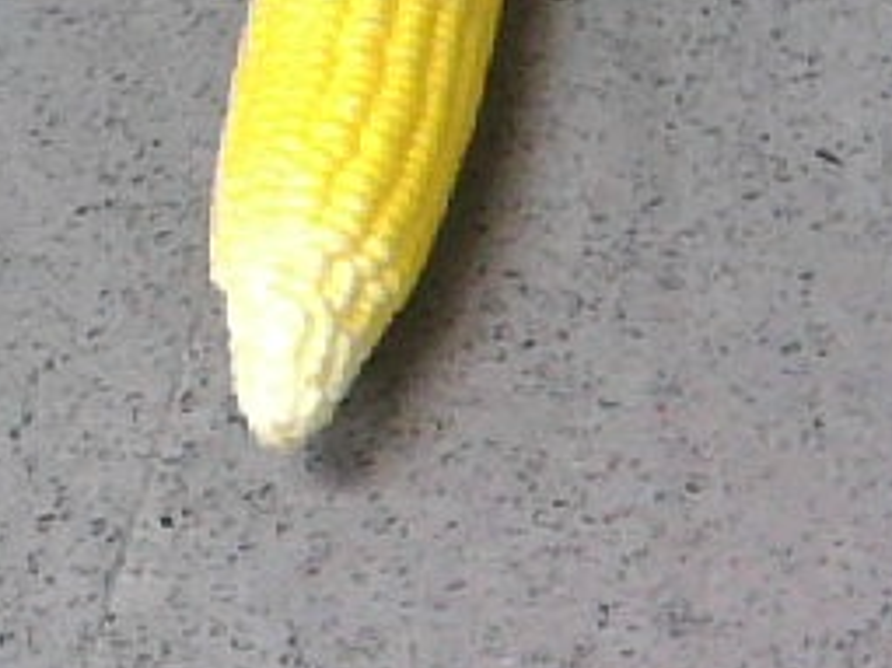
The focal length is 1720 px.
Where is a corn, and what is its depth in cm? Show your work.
Position in the image: (376, 8)
Endpoints: (243, 48), (477, 107)
Size in pixels = √((477 − 243)² + (107 − 48)²) = 241 px
Real size ≈ 4.5 cm
Depth = focal length × real size ÷ size in pixels = 1720 × 4.5 ÷ 241 = 32.1 cm
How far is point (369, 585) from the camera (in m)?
0.307
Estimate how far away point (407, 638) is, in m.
0.301
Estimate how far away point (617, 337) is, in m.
0.337
